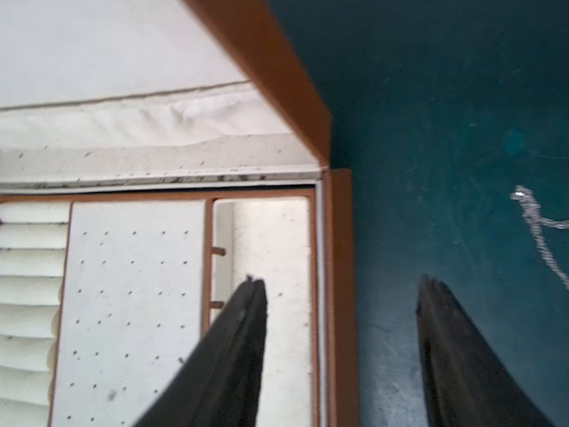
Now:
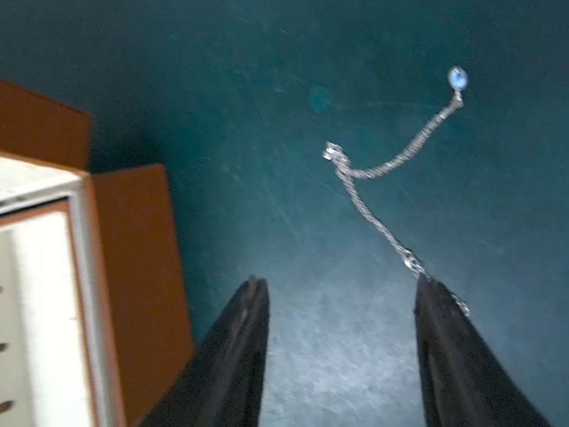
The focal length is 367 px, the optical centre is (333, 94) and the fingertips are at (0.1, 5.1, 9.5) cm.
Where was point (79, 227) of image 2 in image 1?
[320, 214]
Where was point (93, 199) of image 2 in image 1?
[330, 192]
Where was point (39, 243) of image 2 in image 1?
[269, 221]
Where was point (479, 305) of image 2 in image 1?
out of view
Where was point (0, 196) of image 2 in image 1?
[247, 170]
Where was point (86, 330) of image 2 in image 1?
[317, 310]
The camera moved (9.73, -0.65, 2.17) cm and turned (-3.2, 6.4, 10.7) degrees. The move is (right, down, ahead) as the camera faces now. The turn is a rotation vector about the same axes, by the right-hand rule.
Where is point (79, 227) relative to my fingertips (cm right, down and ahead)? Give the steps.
In image 1: (320, 214)
Lens distortion: small
With the camera's turn undone = (320, 214) rotated by (3.2, -6.4, -10.7) degrees = (300, 197)
Shift in x = 300 - 79 = 221 px
Pixels from centre = 300 - 333 = -33 px
Depth = (focal length * move right - pixels from centre * move ahead) / shift = (367 * 9.73 - (-33) * 2.17) / 221 = (3570.91 - (-71.61)) / 221 = 3642.52 / 221 = 16.5 cm
Right of the camera ~ -11.5 cm
Down from the camera ~ 5.6 cm
Offset = (right, down, depth) - fingertips = (-11.5, 5.6, 16.5) - (0.1, 5.1, 9.5) = (-11.6, 0.5, 7.0) cm
Is that point where the fingertips would close? no
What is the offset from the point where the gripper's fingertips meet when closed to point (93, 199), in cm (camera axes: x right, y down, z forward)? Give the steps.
In image 1: (330, 192)
Lens distortion: small
With the camera's turn undone = (330, 192) rotated by (3.2, -6.4, -10.7) degrees = (306, 173)
Shift in x = 306 - 93 = 213 px
Pixels from centre = 306 - 333 = -27 px
Depth = (focal length * move right - pixels from centre * move ahead) / shift = (367 * 9.73 - (-27) * 2.17) / 213 = (3570.91 - (-58.59)) / 213 = 3629.5 / 213 = 17.0 cm
Right of the camera ~ -11.2 cm
Down from the camera ~ 4.6 cm
Offset = (right, down, depth) - fingertips = (-11.2, 4.6, 17.0) - (0.1, 5.1, 9.5) = (-11.3, -0.5, 7.5) cm
Is that point where the fingertips would close? no
